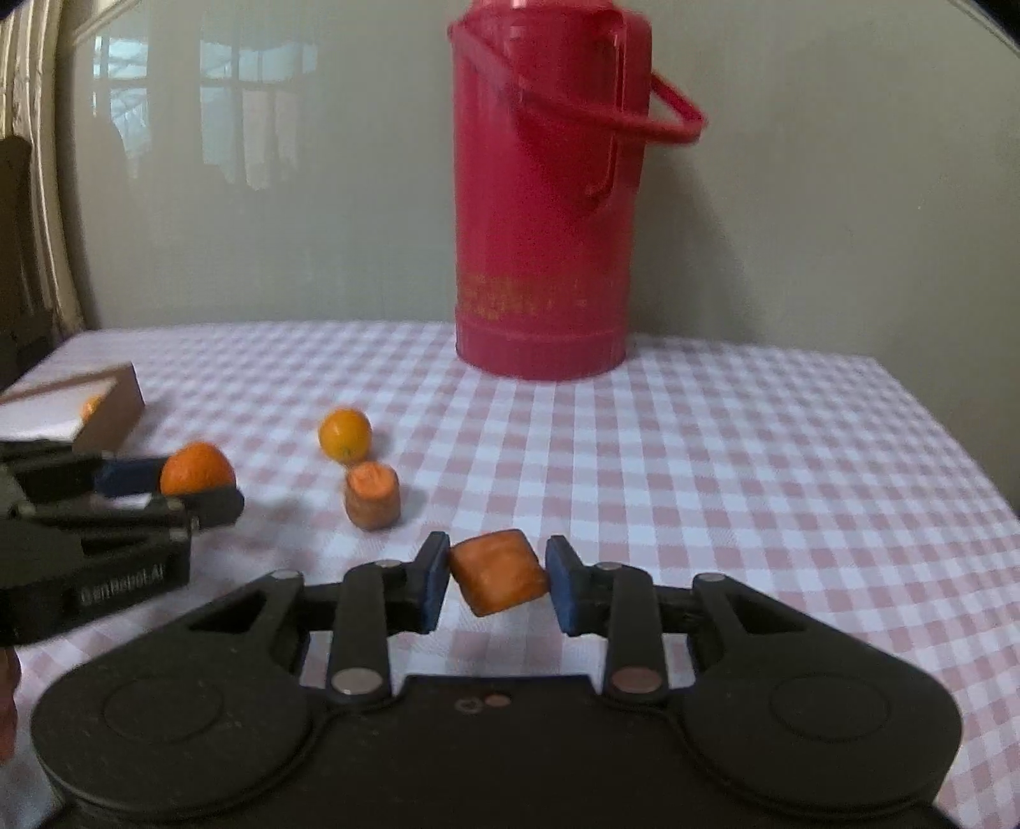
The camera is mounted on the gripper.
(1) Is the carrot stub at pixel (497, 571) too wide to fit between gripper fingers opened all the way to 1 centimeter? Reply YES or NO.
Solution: YES
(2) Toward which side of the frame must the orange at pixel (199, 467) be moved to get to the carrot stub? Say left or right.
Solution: right
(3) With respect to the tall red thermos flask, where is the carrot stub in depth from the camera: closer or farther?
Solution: closer
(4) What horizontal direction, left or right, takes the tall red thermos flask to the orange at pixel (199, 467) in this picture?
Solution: left
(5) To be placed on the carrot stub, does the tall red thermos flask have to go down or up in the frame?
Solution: down
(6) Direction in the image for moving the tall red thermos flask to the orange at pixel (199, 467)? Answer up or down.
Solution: down
